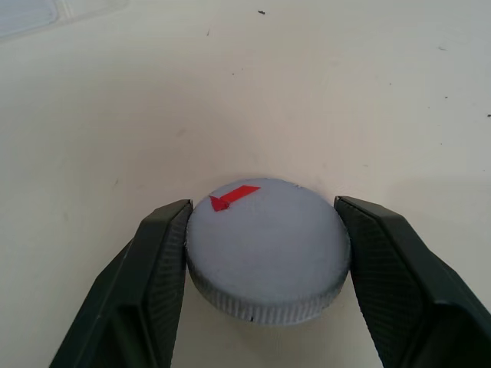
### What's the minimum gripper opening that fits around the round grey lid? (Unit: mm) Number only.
45

